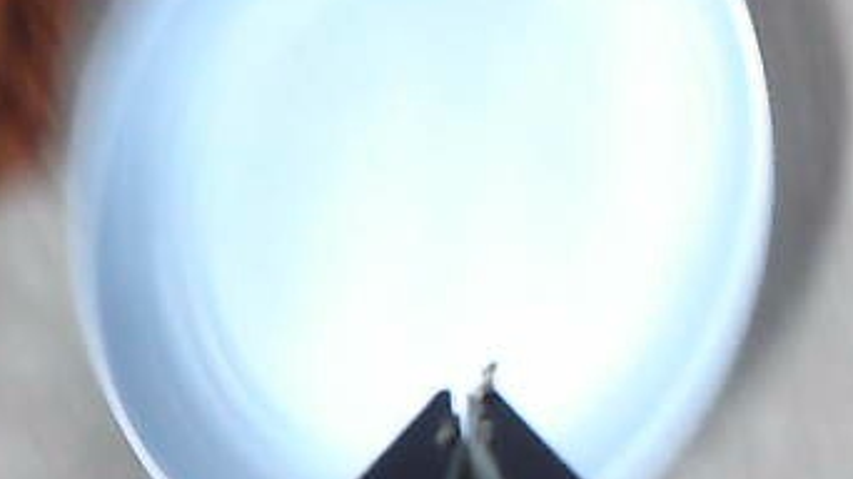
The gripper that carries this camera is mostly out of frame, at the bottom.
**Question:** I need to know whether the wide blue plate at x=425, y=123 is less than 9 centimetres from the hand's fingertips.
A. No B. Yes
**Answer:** A

